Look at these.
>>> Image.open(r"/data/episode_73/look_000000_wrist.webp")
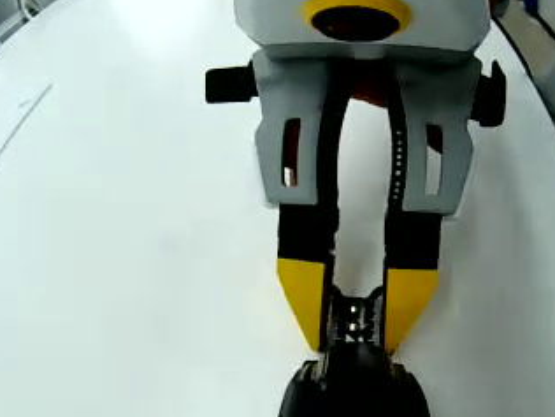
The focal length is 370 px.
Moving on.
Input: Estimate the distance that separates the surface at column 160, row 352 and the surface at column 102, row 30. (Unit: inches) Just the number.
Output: 23
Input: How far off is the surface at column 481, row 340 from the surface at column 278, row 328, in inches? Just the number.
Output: 4
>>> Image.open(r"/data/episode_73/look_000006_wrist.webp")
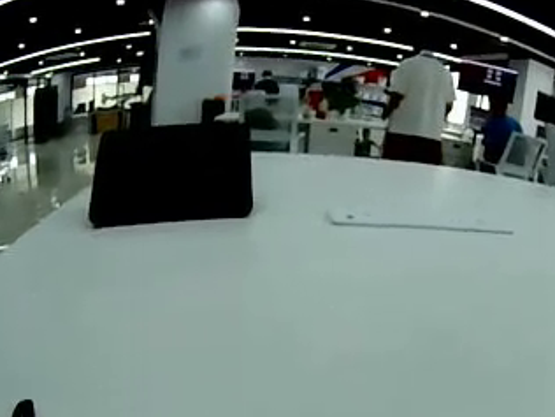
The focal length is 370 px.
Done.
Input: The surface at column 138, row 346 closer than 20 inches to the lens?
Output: yes
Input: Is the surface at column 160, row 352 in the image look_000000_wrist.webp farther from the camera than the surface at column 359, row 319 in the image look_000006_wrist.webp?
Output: no
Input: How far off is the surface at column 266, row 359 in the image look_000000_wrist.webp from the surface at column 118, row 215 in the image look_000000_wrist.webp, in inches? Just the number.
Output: 6
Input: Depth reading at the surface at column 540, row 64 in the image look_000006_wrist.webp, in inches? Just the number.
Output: 200
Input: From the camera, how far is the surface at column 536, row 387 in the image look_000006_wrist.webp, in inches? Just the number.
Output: 7
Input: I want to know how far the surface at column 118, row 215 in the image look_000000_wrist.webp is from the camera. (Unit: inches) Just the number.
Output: 10
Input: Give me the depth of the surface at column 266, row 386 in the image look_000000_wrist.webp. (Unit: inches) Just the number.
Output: 6
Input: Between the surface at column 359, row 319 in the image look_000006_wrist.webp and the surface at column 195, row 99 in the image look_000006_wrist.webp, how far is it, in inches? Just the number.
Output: 210
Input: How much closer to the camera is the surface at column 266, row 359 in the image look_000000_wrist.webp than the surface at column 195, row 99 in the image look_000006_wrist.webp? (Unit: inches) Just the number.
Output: 197
